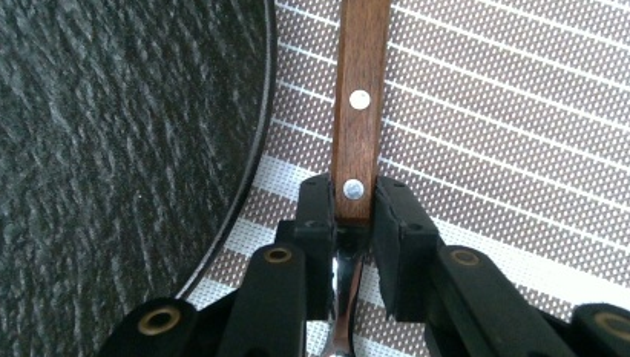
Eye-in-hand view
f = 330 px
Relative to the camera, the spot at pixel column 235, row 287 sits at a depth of 0.11m.
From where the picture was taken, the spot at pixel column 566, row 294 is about 0.11m away.
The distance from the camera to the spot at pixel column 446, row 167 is 0.11m.
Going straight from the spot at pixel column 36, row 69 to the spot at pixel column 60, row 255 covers 0.06m.
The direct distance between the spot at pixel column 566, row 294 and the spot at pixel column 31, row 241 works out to 0.17m.
